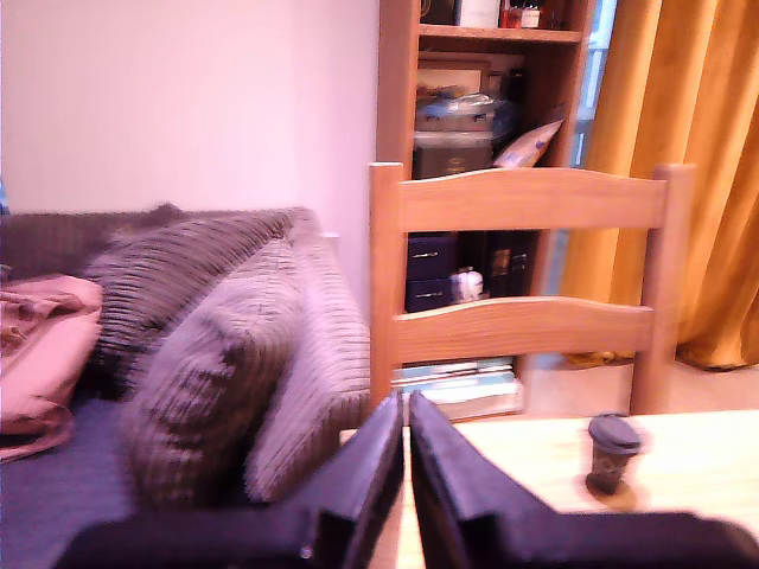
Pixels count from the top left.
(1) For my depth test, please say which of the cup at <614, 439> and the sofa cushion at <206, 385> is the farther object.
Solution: The sofa cushion.
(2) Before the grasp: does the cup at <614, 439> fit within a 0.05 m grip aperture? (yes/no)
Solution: Yes.
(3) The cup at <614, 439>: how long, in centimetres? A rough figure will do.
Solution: 5 cm.
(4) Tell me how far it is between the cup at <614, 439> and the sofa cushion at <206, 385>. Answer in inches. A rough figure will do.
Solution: 13 in.
